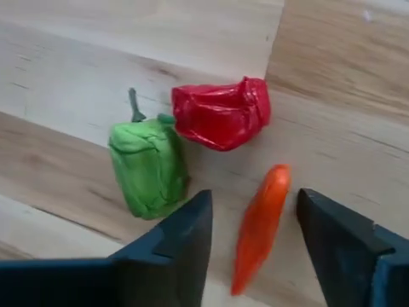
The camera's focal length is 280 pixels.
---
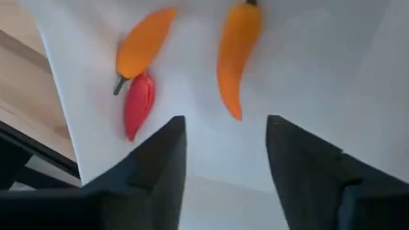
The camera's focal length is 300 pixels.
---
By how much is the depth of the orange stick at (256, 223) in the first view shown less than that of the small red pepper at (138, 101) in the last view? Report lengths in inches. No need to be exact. 3in.
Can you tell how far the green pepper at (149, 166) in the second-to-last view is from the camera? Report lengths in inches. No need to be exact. 4in.
